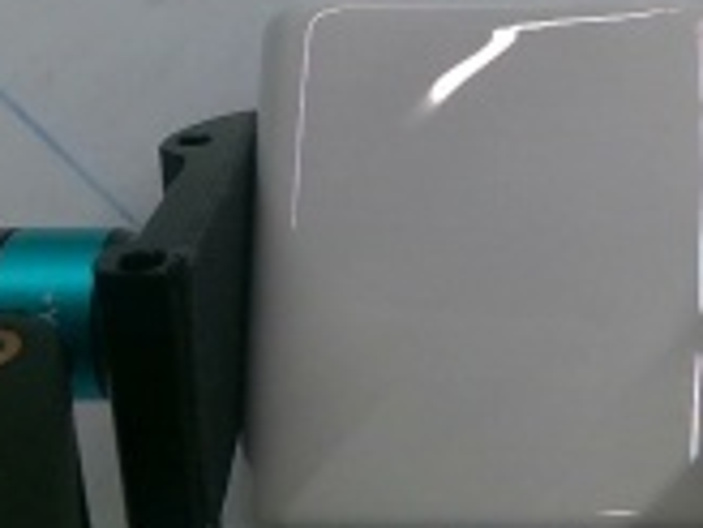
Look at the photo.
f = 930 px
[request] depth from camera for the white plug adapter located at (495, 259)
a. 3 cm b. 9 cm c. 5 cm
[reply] b
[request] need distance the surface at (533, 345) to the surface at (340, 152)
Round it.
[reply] 3 cm
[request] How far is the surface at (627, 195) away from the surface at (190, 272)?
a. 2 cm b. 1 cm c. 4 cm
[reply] c
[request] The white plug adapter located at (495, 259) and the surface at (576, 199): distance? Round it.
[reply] 1 cm
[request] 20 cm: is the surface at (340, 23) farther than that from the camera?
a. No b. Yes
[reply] a
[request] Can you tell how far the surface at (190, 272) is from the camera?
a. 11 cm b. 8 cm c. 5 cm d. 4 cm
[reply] b
